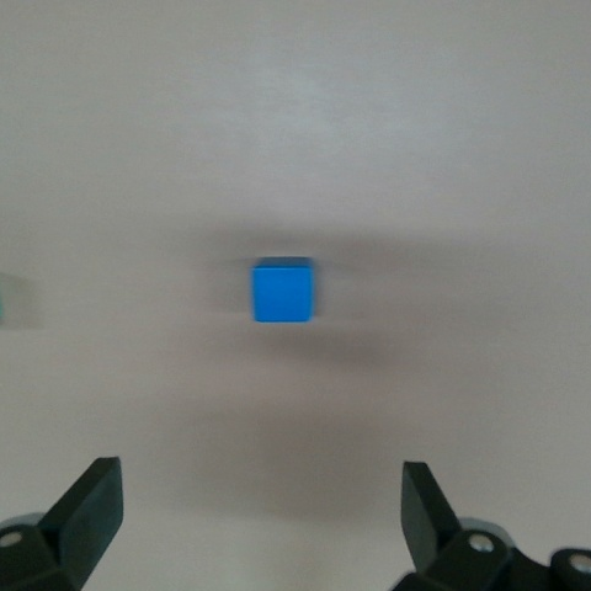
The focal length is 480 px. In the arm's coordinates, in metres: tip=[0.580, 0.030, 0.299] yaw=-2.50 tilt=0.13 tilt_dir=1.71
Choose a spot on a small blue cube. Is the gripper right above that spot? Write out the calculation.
Small blue cube: at (282, 280)
Going straight down, the gripper lands at: (300, 299)
Offset right in the image ≈ -0.015 m
Offset up in the image ≈ 0.017 m
Image right, in the arm's axes = (cos(yaw), sin(yaw)) = (cos(-2.50), sin(-2.50)) = (-0.801, -0.598)
Image up, in the arm's axes = (-sin(yaw), cos(yaw)) = (0.598, -0.801)
Move = offset right × image right + offset up × image up = -0.015 × (-0.801, -0.598) + 0.017 × (0.598, -0.801) = (0.022, -0.005) m
Target = tip + move = (0.580, 0.030) + (0.022, -0.005) = (0.602, 0.025) m
Length of the move = √(0.022² + (-0.005)²) = 0.023 m
Lined up (within 0.02 m)? 0.023 ≥ 0.02, so no
